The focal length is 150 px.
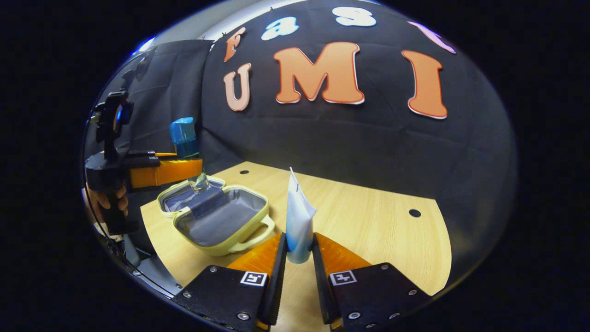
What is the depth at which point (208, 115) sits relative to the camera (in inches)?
34.79

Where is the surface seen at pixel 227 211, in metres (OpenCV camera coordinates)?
(-0.241, 0.159, 0.453)

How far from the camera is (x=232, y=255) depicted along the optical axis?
292 millimetres

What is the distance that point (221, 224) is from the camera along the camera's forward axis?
15.31 inches

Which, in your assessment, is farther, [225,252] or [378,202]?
[378,202]

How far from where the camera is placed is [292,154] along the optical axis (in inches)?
27.91

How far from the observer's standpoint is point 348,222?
41.2cm

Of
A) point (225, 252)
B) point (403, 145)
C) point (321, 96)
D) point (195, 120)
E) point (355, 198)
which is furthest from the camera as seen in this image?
point (195, 120)

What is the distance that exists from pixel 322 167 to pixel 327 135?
6.78 inches

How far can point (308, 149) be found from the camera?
647 mm

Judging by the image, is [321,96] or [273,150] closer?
[321,96]

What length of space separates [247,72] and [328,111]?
49.9 cm

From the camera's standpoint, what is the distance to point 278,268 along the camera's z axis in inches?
3.06

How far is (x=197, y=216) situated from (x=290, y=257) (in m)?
0.41

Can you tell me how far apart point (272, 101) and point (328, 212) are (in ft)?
1.87

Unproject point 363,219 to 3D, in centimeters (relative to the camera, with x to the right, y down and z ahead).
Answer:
(20.9, 17.6, 41.9)

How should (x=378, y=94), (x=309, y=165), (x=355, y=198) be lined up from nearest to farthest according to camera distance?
(x=378, y=94), (x=355, y=198), (x=309, y=165)

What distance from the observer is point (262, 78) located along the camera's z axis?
555mm

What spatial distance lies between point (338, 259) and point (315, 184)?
56.0cm

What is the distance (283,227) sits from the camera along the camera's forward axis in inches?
16.01

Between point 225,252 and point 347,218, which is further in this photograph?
point 347,218

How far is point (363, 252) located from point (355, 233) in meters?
0.08

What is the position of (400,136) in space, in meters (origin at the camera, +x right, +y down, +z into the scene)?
(0.353, -0.134, 0.412)
